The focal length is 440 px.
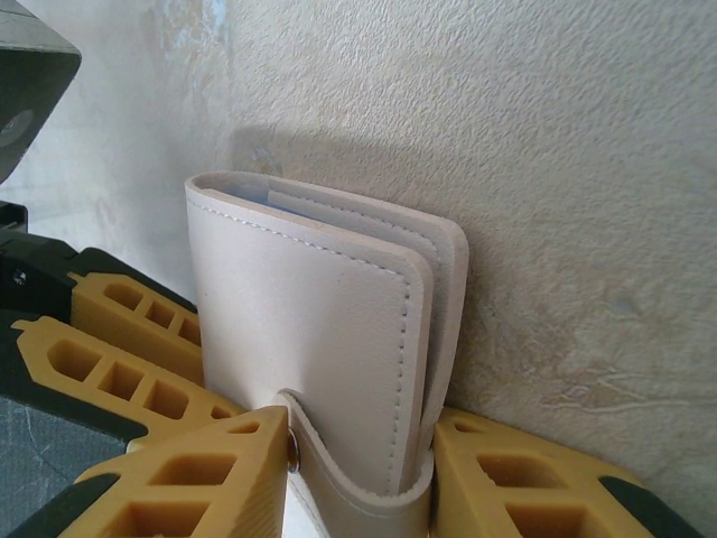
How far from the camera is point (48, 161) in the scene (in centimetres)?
28.1

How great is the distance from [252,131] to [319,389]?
0.067 meters

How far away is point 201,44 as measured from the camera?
11.9 cm

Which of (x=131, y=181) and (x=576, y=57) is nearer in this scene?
(x=576, y=57)

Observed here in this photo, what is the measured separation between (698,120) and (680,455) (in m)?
0.044

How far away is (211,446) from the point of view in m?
0.073

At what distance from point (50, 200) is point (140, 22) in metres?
0.219

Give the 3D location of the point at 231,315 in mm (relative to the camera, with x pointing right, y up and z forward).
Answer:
(-29, -12, 104)

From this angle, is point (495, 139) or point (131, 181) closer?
point (495, 139)

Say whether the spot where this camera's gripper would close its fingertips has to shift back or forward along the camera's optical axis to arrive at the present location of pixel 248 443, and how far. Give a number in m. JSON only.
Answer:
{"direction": "back", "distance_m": 0.020}

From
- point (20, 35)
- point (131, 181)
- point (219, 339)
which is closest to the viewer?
point (20, 35)

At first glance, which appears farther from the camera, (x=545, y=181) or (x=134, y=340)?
(x=134, y=340)

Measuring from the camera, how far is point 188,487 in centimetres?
6.1

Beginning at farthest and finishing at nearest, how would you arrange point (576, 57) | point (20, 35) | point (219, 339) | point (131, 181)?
1. point (131, 181)
2. point (219, 339)
3. point (20, 35)
4. point (576, 57)

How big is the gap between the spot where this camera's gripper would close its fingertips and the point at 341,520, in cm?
1.8

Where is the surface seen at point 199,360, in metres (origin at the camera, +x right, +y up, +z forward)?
(-0.047, -0.028, 0.132)

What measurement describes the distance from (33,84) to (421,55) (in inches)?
3.22

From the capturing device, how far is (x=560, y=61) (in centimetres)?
5.8

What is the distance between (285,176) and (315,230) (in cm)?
3.6

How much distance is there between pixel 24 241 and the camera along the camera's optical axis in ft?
0.416

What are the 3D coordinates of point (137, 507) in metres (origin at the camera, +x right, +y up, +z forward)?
(-0.030, -0.033, 0.059)

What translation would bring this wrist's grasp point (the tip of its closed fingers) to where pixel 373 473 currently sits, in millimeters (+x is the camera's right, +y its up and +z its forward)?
(3, -5, -12)

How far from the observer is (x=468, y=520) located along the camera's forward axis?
0.060m

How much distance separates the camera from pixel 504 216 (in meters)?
0.070

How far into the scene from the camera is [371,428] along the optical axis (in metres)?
0.080

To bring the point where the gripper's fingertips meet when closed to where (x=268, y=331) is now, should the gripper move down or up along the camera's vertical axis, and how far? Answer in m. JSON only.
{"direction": "up", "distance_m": 0.020}

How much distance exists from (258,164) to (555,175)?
0.076 meters
